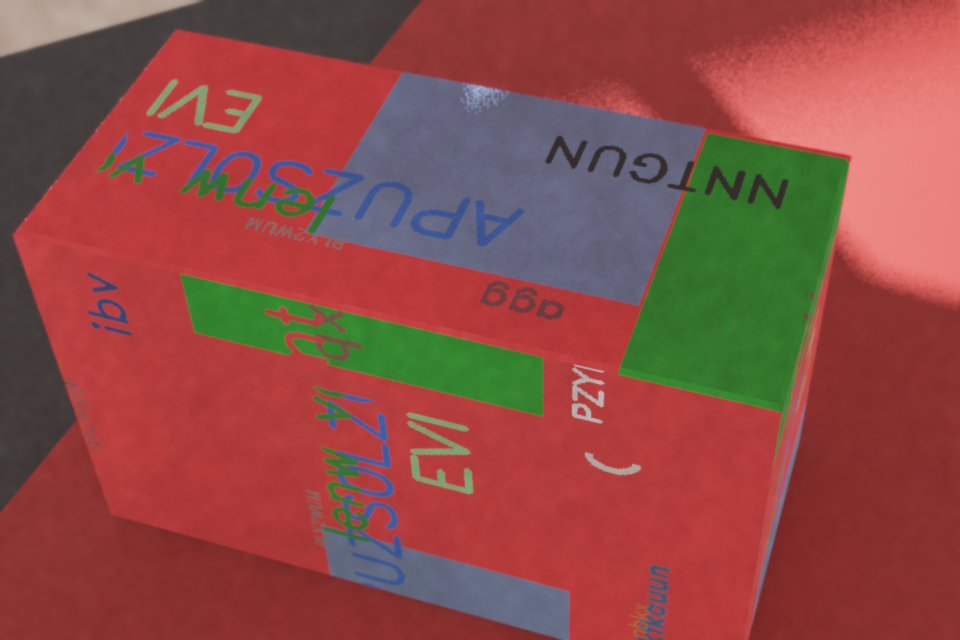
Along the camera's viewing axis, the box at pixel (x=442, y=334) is 9.2 inches out.
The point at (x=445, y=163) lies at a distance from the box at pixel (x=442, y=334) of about 1.5 inches.
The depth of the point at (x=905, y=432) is 12.5 inches.
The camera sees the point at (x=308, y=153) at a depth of 10.3 inches.
